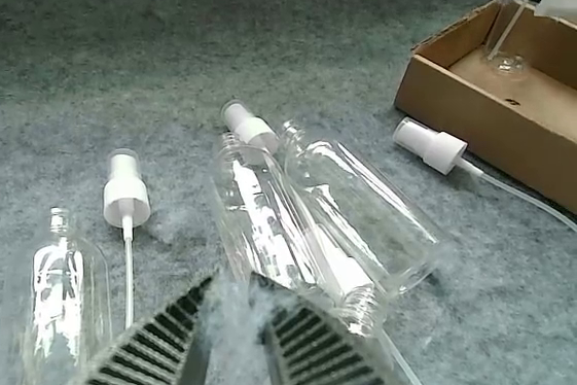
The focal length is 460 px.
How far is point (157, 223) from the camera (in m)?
0.244
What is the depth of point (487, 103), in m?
0.284
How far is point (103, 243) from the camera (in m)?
0.232
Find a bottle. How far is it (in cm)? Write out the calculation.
Location: (57, 307)
Edge pixels: (4, 307), (110, 316)
Apparent size = sqrt((110 - 4)**2 + (316 - 307)**2) = 106 px
Actual size ~ 4.6 cm
Depth = focal length * actual size / apparent size = 460 * 4.6 / 106 = 20.0 cm
